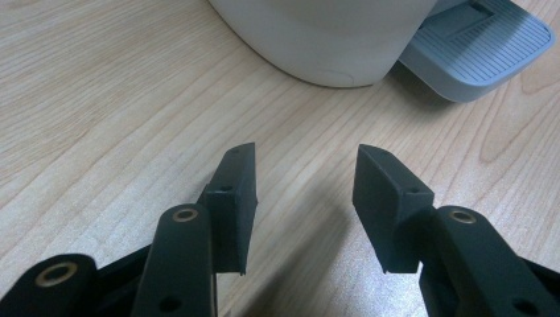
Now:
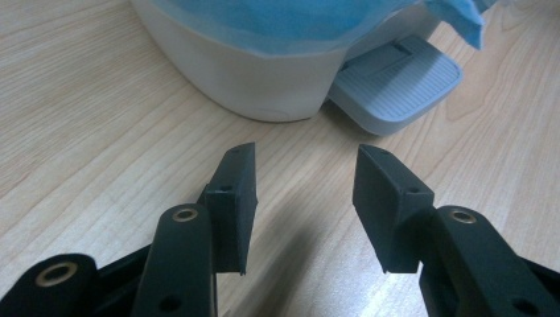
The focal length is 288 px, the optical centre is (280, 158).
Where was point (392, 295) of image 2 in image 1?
hidden
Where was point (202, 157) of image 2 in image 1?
[261, 121]
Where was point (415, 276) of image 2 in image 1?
hidden
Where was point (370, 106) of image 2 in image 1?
[451, 68]
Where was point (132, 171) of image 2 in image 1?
[190, 131]
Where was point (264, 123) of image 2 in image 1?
[324, 88]
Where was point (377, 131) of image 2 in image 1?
[453, 97]
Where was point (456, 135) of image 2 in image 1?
[533, 109]
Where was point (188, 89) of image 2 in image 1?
[243, 50]
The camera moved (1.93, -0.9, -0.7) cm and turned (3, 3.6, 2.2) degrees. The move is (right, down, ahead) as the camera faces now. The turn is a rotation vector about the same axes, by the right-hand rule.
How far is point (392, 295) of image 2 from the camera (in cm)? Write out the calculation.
Match in image 1: hidden, so can't triangulate
Estimated depth ≈ 11.4 cm
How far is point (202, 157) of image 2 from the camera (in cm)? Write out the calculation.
Match in image 1: (261, 121)
Lens distortion: small
Without the rotation = (261, 121) rotated by (-3, -3.6, -2.2) degrees = (242, 137)
Disparity in x = 242 − 202 = 40 px
Pixels from centre = 242 − 280 = -38 px
Depth = (focal length × move right − pixels from centre × move ahead) ÷ disparity = (288 × 1.93 − (-38) × (-0.7)) ÷ 40 = (555.84 − 26.6) ÷ 40 = 529.24 ÷ 40 = 13.2 cm
